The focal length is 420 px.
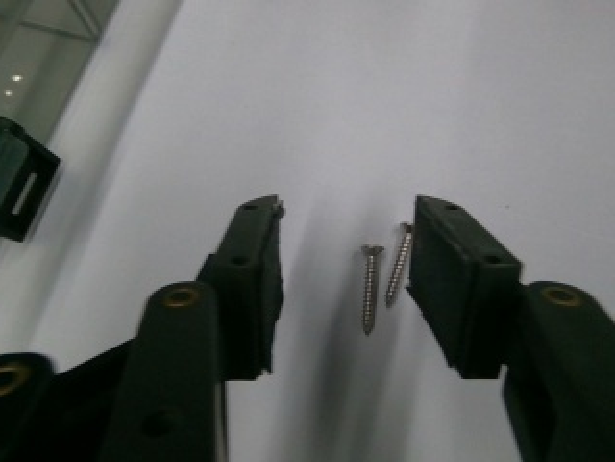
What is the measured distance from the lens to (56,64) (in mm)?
136

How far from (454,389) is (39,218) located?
129 mm

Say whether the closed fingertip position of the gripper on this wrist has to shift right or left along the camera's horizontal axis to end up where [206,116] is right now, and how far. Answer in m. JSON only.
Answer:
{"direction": "left", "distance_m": 0.046}

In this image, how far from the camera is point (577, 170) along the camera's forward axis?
13.1 centimetres

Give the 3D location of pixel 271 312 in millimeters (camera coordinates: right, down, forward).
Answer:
(-7, 17, 87)

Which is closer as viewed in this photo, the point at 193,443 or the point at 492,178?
the point at 193,443

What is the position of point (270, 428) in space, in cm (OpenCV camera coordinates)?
(-1.0, 5.1, 10.9)

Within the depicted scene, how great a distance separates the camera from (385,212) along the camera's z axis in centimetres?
12.6

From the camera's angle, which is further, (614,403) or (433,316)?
(433,316)

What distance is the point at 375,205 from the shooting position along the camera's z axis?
0.127 m

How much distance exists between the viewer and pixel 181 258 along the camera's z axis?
0.398ft

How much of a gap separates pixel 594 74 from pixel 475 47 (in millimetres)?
42

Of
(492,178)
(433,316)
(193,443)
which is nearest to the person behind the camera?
(193,443)

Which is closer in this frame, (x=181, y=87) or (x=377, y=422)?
(x=377, y=422)

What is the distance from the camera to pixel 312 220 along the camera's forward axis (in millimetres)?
125

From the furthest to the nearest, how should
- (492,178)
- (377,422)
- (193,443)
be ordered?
1. (492,178)
2. (377,422)
3. (193,443)

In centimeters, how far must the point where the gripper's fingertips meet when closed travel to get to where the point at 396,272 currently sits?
1.6

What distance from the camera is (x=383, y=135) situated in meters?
0.133

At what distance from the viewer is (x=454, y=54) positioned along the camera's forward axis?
14.3 centimetres

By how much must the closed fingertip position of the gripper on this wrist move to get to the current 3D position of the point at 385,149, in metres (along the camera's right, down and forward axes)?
(0.012, -0.032, 0.020)

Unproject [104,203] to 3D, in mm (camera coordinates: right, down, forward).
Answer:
(-61, -8, 126)

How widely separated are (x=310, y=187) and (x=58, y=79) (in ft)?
0.290

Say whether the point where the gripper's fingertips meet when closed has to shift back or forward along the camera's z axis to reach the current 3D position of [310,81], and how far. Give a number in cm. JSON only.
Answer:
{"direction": "forward", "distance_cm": 2.7}

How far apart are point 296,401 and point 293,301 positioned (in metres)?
0.027

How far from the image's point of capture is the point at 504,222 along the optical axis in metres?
0.125

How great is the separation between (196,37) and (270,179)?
0.194ft
